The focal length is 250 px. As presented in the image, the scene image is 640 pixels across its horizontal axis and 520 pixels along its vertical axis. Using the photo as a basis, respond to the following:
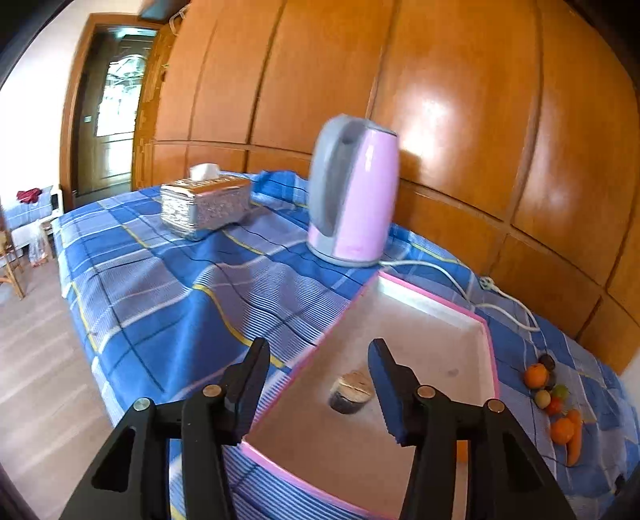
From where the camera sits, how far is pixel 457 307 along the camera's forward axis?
12.55 inches

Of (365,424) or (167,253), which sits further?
(167,253)

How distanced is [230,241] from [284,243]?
0.331ft

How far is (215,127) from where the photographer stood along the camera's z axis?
713mm

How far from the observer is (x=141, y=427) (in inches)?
1.93

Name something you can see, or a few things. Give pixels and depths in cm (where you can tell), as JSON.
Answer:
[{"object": "wooden wall panels", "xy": [460, 100], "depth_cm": 36.8}, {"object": "silvery tissue box", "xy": [206, 206], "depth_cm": 39.4}, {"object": "dark fruit", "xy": [547, 361]}, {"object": "carrot", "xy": [575, 444]}, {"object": "blue checked cloth", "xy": [168, 288], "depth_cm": 27.0}, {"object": "pink-rimmed tray", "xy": [436, 300], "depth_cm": 33.1}]

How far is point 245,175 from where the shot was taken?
703 millimetres

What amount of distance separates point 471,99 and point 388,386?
0.60 metres

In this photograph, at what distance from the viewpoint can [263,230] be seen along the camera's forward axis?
48.1cm

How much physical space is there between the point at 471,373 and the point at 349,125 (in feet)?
1.15

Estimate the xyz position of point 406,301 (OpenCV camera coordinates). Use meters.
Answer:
(0.131, 0.035, 0.347)

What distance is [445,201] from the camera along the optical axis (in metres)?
0.48

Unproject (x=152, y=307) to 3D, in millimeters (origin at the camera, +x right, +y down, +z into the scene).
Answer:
(-187, 33, 233)

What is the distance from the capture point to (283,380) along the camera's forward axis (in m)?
0.20

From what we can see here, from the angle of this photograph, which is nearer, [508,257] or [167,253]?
[167,253]

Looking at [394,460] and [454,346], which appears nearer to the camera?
[394,460]

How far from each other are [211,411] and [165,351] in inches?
6.61

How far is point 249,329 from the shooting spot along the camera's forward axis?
0.784 feet
